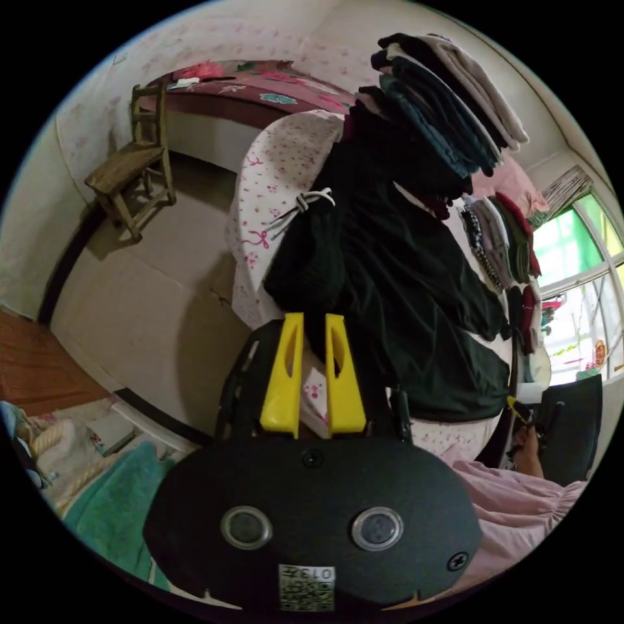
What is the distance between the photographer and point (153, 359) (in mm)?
755

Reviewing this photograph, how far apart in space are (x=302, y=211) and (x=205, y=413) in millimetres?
1077

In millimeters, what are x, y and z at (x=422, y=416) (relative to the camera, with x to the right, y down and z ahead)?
(175, 162, 241)

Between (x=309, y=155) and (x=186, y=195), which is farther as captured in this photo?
(x=186, y=195)

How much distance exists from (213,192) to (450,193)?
1.436 meters

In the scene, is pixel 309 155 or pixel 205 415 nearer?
pixel 309 155

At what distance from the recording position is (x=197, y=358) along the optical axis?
33.96 inches

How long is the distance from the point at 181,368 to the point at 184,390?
120mm

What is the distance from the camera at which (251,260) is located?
0.199m

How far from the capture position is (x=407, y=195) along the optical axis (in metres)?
0.397

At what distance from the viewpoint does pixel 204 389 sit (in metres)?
0.846

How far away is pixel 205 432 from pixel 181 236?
1.191 m

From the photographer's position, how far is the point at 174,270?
0.878m

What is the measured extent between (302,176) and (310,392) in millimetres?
336

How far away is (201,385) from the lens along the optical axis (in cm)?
84.4

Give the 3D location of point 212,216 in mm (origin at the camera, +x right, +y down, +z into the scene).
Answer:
(-701, -685, 1010)

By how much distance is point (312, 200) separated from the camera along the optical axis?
8.80 inches

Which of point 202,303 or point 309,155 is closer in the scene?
point 309,155

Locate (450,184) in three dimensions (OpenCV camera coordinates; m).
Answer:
(0.382, -0.375, 0.345)

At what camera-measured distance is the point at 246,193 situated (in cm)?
21.3

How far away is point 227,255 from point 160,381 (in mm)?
837

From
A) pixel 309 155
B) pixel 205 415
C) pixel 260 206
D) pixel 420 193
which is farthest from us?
pixel 205 415

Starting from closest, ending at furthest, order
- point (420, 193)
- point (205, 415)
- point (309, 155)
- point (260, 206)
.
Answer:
1. point (260, 206)
2. point (309, 155)
3. point (420, 193)
4. point (205, 415)
